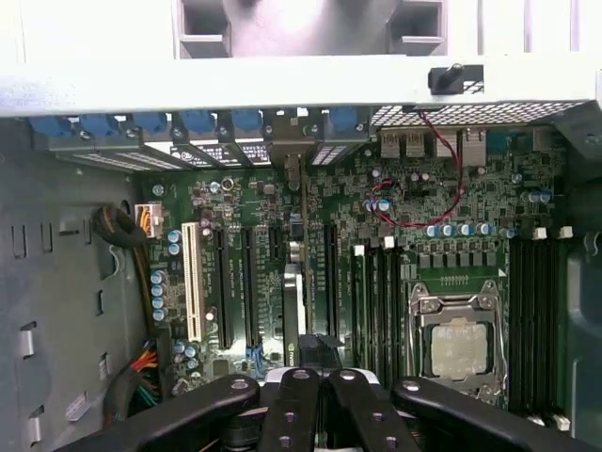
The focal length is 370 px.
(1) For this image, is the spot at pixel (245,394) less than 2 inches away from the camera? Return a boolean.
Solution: false
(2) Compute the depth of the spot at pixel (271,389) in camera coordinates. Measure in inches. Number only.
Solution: 4.0
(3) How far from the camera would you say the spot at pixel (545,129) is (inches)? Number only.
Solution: 10.1
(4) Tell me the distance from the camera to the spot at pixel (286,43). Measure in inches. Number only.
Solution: 11.1
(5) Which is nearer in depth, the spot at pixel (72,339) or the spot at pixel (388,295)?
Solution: spot at pixel (72,339)
